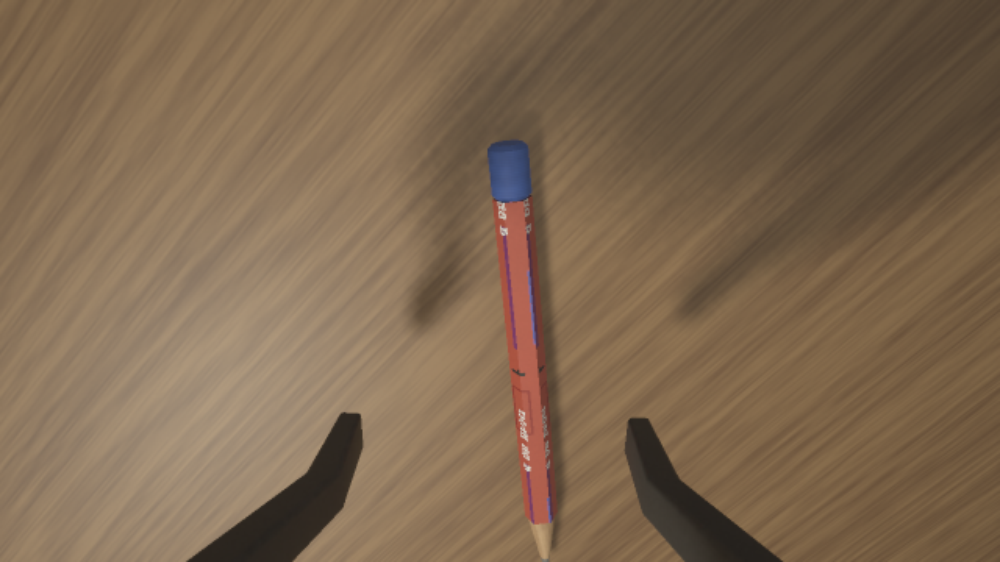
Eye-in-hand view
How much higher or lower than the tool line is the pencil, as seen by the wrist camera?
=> up 1.4 centimeters
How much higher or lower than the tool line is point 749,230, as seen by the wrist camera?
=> up 3.6 centimeters
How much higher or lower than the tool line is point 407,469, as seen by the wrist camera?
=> down 3.0 centimeters
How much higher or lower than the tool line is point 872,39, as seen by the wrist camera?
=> up 7.9 centimeters
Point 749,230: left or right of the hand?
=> right
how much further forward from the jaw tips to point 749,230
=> approx. 3.1 centimeters
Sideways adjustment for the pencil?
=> right 0.7 centimeters
